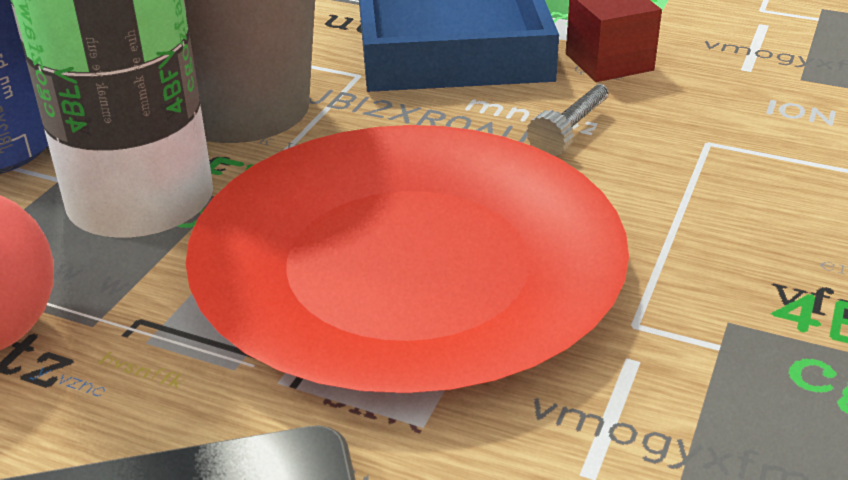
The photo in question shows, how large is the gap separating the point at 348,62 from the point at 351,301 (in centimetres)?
19.1

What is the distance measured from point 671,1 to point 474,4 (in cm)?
10.9

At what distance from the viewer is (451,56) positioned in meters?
0.505

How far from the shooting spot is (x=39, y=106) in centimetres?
40.2

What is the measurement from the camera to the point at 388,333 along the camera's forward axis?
36.7 centimetres

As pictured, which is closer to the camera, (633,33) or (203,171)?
(203,171)

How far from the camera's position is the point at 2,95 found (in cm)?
43.6

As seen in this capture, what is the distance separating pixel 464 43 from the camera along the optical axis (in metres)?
0.501

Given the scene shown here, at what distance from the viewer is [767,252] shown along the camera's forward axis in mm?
407

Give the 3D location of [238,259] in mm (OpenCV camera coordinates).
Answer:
(-67, 7, 390)

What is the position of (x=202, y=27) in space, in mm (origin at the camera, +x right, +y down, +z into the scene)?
(-90, -86, 435)

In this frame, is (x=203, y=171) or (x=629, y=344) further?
(x=203, y=171)

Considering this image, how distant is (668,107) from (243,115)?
0.194 meters

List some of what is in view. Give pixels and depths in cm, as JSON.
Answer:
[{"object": "plate", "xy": [407, 258], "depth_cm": 40.1}, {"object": "block", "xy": [613, 37], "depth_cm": 50.5}]

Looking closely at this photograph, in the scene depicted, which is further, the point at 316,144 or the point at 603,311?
the point at 316,144

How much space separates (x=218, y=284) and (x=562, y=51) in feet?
0.805

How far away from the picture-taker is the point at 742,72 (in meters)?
0.522

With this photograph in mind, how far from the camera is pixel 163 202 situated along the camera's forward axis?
16.41 inches
